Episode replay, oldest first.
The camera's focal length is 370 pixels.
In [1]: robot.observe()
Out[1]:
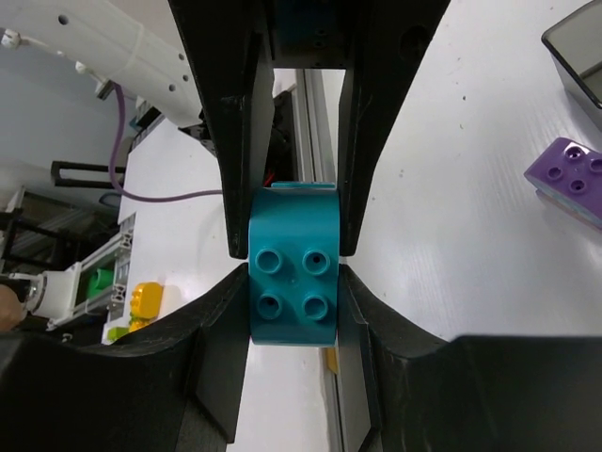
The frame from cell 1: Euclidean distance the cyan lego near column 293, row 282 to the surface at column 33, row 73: 2.56 m
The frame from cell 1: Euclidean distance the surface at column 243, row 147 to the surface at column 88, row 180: 1.43 m
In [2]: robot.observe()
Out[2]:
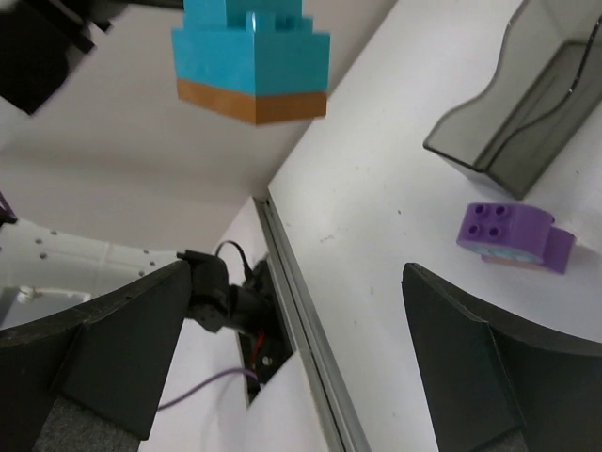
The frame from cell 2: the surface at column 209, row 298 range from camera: 0.46 m
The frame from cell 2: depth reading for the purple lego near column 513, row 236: 0.25 m
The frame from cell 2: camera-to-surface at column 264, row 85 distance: 0.11 m
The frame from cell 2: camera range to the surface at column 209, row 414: 0.58 m
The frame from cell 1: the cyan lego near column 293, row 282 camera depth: 0.13 m
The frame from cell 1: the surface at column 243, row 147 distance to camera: 0.12 m
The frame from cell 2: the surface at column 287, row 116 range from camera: 0.12 m
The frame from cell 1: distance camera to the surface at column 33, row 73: 2.01 m
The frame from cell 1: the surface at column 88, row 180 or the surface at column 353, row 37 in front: the surface at column 353, row 37
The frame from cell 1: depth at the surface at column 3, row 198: 2.33 m
